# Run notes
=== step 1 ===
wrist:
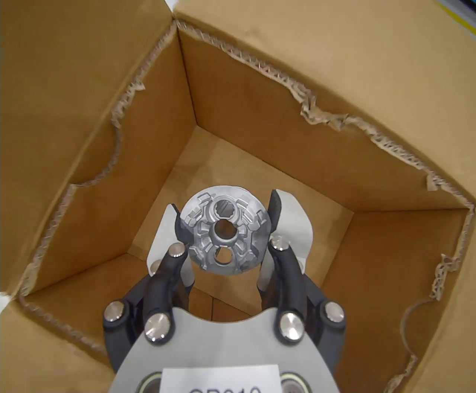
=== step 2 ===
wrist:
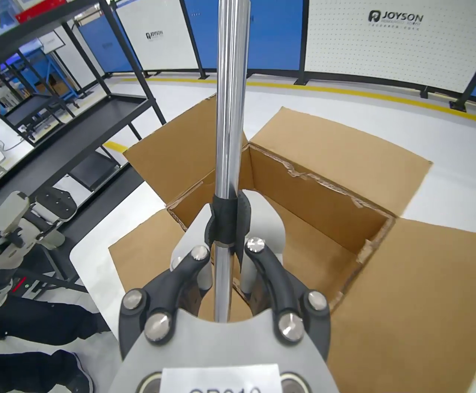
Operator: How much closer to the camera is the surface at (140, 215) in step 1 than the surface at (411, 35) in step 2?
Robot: 101.0 cm.
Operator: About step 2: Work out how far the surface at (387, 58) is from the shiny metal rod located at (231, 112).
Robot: About 233.1 cm.
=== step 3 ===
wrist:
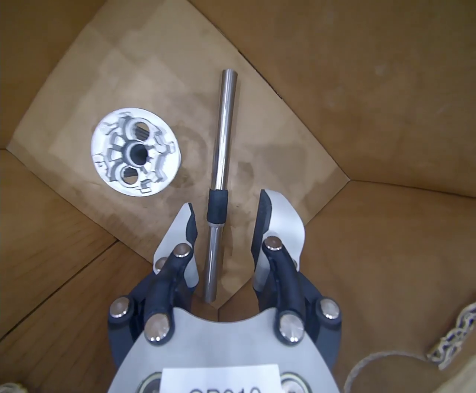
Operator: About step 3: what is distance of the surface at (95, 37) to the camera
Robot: About 15.6 cm.
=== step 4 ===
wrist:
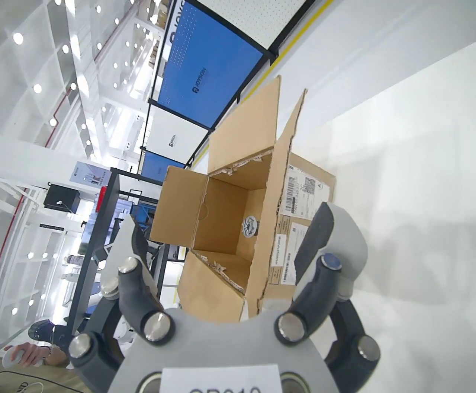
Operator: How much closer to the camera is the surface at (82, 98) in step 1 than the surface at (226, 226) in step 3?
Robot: 10.0 cm.
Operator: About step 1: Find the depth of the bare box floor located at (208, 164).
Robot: About 28.3 cm.
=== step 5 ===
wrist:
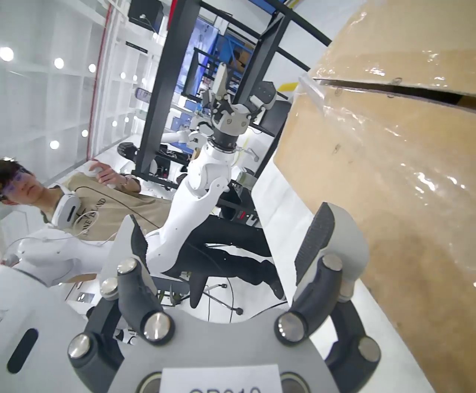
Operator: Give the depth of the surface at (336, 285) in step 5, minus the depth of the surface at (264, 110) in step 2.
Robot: -183.0 cm.
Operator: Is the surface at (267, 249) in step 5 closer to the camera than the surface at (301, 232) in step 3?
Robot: Nope.
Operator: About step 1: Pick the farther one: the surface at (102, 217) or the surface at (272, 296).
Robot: The surface at (102, 217).
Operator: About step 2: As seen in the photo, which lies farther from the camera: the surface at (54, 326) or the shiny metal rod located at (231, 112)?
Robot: The surface at (54, 326).
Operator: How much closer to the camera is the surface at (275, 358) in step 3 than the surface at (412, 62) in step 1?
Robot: 7.9 cm.
